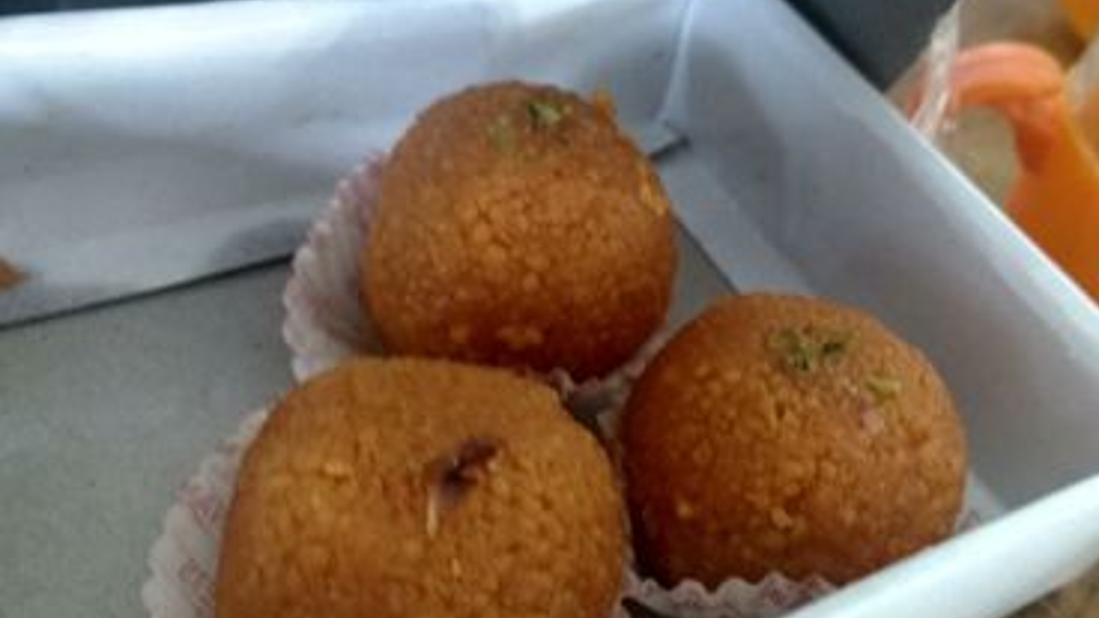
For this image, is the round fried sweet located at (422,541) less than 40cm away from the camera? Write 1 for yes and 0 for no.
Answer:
1
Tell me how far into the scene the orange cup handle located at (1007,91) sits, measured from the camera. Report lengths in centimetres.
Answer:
34.9cm
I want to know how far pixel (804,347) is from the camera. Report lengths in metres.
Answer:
0.286m
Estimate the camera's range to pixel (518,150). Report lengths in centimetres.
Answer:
29.5cm
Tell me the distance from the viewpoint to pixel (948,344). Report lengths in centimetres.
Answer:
32.9cm
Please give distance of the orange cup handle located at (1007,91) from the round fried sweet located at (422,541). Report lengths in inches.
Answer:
5.3in
